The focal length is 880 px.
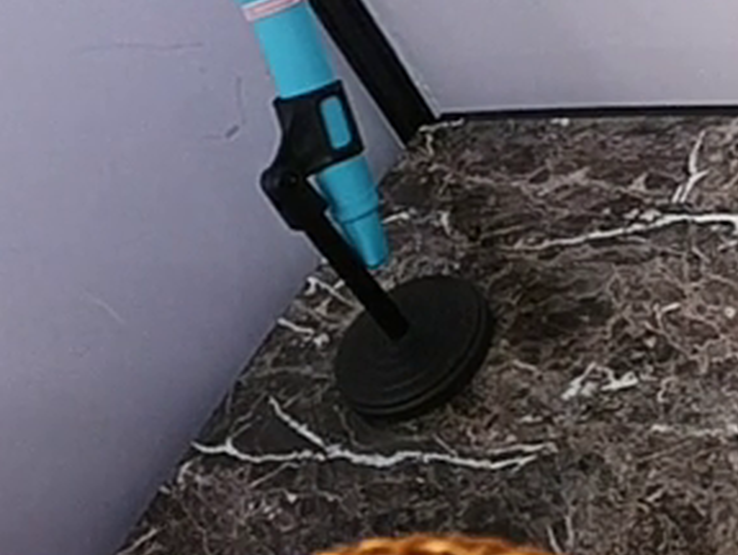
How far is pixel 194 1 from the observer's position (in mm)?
673

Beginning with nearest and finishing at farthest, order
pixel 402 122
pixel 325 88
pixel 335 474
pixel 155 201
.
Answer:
pixel 325 88, pixel 335 474, pixel 155 201, pixel 402 122

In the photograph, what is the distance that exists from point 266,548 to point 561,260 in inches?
10.31

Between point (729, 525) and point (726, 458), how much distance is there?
38 mm

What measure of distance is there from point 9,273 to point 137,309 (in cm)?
11.0

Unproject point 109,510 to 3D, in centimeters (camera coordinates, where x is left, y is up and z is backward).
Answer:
(20.5, -17.9, -65.3)

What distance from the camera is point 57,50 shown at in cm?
60.1

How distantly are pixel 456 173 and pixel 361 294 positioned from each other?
0.660ft

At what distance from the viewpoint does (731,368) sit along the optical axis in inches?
17.03

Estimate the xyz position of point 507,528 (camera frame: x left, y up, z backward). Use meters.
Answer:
(-0.071, -0.131, -0.443)

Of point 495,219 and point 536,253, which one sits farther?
point 495,219

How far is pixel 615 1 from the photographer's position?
592 mm

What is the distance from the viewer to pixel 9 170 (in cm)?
58.4

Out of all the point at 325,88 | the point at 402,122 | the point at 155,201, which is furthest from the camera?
the point at 402,122

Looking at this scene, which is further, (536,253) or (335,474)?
(536,253)

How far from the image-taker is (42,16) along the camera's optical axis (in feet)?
1.930

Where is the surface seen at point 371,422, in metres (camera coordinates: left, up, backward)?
(-0.001, -0.091, -0.552)

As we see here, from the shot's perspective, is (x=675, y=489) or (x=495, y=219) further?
(x=495, y=219)

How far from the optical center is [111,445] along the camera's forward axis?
0.654 metres

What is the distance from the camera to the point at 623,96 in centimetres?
65.9

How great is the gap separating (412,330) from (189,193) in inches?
9.14

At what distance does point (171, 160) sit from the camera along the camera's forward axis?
0.674m

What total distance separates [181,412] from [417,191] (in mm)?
261
